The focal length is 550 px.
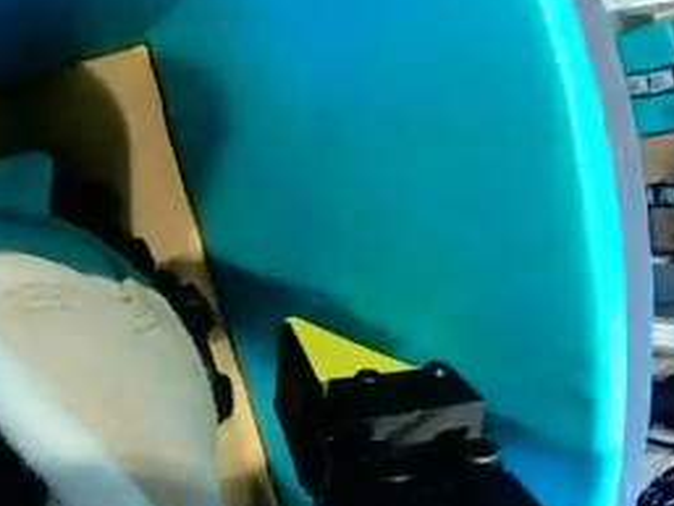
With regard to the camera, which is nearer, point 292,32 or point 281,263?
point 292,32

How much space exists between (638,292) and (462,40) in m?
0.373

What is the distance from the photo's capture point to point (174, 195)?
16.7 centimetres

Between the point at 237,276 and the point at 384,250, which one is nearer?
the point at 384,250

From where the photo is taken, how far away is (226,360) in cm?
18.3

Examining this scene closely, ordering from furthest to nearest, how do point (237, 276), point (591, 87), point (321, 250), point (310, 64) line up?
point (237, 276)
point (321, 250)
point (310, 64)
point (591, 87)

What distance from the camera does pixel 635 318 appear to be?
36.9 cm

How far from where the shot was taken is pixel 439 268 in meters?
0.086

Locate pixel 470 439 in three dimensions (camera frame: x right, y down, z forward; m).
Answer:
(0.023, 0.030, 0.084)

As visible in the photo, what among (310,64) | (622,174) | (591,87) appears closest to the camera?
(591,87)

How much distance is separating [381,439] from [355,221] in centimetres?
3.9

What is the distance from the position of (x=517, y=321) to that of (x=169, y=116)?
12.5 cm

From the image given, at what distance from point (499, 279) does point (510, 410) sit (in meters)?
0.023

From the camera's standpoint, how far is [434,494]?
7.5cm

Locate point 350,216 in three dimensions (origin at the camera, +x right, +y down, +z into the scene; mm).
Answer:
(2, -7, 101)

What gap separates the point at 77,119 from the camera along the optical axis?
147 mm

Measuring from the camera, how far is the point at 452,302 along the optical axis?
86mm

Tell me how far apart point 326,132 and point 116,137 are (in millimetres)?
88

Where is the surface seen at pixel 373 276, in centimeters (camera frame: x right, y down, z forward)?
(0.7, 0.4, 10.2)

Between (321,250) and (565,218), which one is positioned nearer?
(565,218)

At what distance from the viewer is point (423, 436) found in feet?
0.274

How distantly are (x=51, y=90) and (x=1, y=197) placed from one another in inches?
1.47

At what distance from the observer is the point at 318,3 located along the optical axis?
8.3 centimetres
